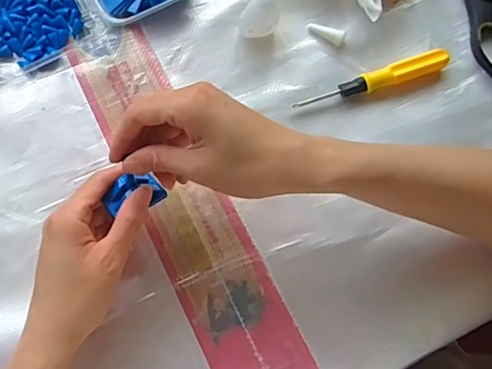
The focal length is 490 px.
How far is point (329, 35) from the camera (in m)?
0.45
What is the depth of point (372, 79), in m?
0.43
